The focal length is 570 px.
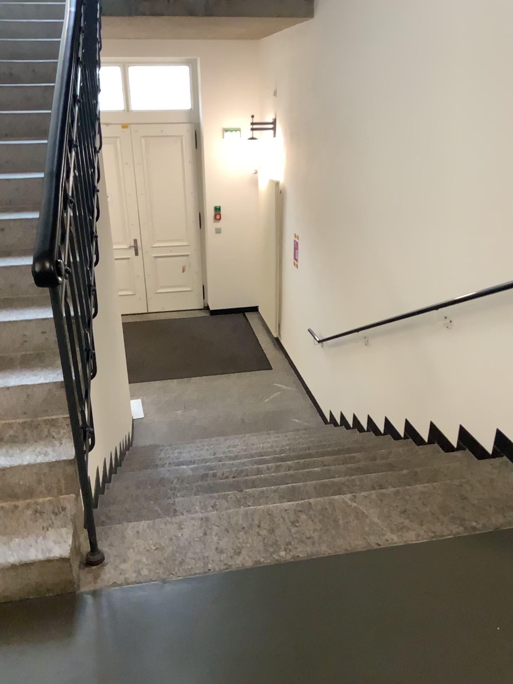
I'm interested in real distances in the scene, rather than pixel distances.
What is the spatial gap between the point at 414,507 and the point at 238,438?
2.34 meters

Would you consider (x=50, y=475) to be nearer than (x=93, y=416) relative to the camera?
Yes

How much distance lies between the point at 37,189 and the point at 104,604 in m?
2.30

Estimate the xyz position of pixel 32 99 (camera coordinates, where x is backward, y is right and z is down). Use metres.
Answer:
(-3.65, -1.44, -1.52)

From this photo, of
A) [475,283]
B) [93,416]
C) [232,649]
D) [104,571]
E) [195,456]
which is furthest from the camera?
[195,456]

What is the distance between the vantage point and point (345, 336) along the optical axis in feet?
15.7

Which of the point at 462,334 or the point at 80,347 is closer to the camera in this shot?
the point at 80,347

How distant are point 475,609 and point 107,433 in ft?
7.56

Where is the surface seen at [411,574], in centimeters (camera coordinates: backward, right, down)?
(-187, 51, 79)

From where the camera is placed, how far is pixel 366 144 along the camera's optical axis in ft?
13.2

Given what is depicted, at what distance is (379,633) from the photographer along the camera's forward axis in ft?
5.47

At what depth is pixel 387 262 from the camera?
3854 millimetres

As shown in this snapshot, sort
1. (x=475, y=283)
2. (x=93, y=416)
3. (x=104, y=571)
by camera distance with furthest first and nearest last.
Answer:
(x=93, y=416) → (x=475, y=283) → (x=104, y=571)

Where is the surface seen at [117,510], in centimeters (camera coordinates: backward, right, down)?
(-235, -57, 73)

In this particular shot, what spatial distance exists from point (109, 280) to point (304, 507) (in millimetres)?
2574

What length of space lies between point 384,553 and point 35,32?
13.5 ft

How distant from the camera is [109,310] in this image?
403 cm

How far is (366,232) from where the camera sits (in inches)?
164

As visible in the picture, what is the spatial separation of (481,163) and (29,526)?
247 centimetres

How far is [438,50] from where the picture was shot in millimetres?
2984

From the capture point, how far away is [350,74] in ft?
13.9

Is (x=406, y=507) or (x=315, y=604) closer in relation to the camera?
(x=315, y=604)

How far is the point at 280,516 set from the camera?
214 centimetres
